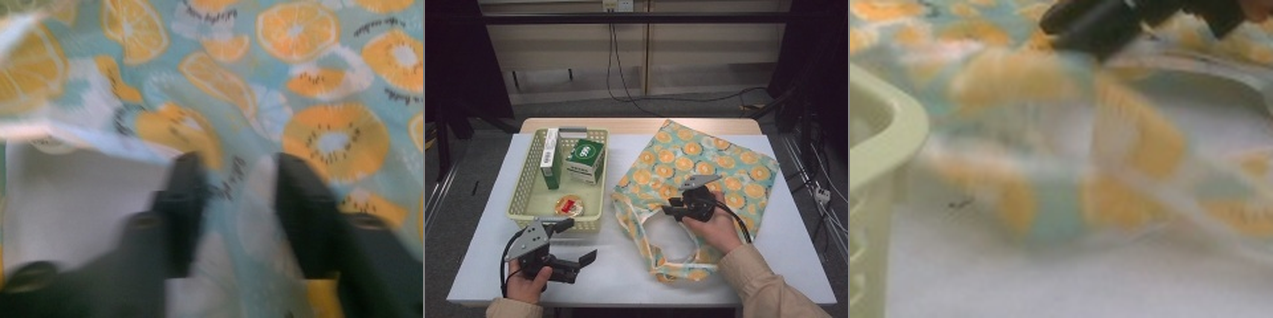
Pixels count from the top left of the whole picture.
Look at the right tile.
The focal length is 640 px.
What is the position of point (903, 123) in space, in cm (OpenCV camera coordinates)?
(-3.6, -0.8, 14.0)

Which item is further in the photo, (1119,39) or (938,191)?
(1119,39)

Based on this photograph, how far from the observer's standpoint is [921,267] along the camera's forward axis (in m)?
0.22

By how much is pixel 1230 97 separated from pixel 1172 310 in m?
0.16

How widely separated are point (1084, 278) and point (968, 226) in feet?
0.16

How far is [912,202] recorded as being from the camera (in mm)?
244

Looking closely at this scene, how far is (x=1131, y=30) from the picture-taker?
29.3 cm

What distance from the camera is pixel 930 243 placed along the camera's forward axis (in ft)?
0.74

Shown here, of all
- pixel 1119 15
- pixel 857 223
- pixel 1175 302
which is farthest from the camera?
pixel 1119 15

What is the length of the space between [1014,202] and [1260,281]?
0.09 meters

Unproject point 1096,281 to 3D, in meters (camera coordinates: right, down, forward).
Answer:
(0.012, 0.043, 0.226)

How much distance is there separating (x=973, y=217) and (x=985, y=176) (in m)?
0.02

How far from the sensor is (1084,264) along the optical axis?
232 millimetres

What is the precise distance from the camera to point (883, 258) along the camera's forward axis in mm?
162

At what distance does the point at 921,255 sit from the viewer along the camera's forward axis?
8.74 inches

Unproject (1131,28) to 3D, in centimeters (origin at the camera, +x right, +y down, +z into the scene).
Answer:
(3.2, -6.1, 29.2)

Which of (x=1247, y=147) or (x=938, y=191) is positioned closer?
(x=938, y=191)

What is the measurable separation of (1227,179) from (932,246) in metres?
0.11

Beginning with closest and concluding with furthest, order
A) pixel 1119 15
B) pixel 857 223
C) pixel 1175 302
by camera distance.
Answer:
1. pixel 857 223
2. pixel 1175 302
3. pixel 1119 15

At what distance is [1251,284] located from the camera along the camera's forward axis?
0.775 feet

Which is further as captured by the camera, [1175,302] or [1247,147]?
[1247,147]

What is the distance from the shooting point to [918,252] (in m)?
0.22

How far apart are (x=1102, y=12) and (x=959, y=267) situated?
140 mm
